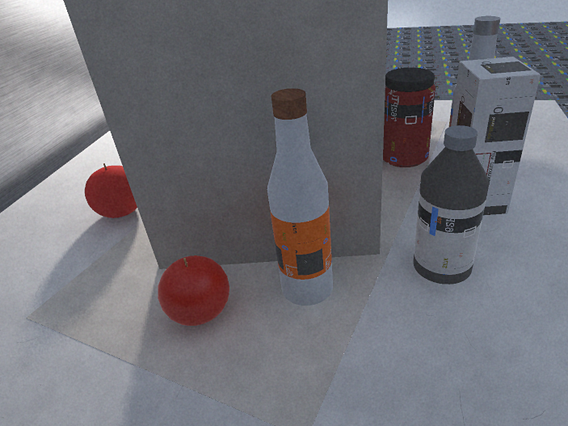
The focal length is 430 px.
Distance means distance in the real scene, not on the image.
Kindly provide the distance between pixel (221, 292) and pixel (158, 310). about 97 mm
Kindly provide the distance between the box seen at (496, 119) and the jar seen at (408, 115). about 163 mm
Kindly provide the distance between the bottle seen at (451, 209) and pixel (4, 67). about 761 mm
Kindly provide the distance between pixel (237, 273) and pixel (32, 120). about 551 mm
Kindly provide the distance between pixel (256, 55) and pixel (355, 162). about 152 mm
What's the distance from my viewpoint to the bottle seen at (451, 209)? about 424 mm
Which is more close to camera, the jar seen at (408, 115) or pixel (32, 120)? the jar seen at (408, 115)
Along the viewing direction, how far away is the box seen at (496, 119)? about 496 mm
